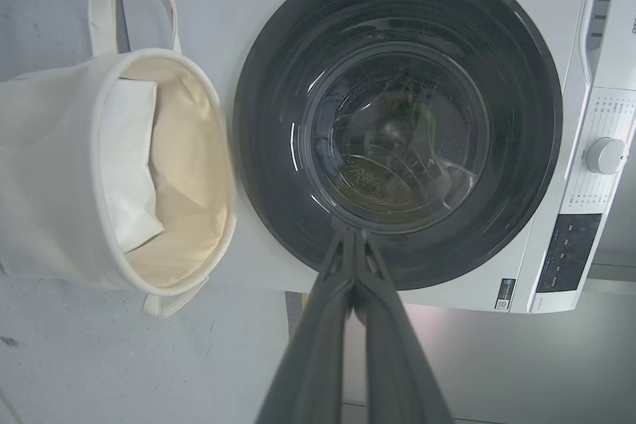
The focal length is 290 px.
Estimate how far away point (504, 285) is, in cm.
53.1
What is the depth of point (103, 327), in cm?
50.9
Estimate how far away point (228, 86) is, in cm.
43.2
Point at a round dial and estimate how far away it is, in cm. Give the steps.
Pixel: (605, 156)
Edges: (600, 173), (606, 136)
Size in the image = sqrt((606 - 600)^2 + (173 - 136)^2) = 37 px
Real size ≈ 5.6 cm
Depth = focal length * real size / size in the image = 290 * 5.6 / 37 = 43.9 cm
